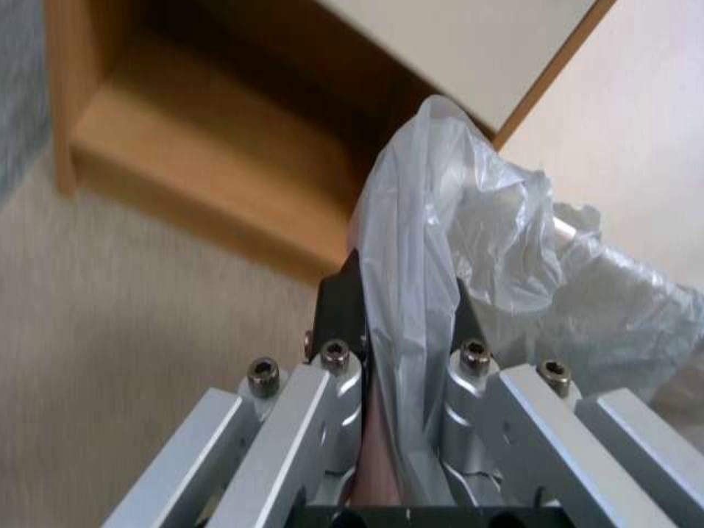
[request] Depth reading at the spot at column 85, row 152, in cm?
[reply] 36.0 centimeters.
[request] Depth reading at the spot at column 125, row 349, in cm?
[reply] 35.9 centimeters.
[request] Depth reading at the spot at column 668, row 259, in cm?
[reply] 101.8 centimeters.
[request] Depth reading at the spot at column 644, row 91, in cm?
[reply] 71.3 centimeters.
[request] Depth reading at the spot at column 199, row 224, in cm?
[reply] 42.5 centimeters.
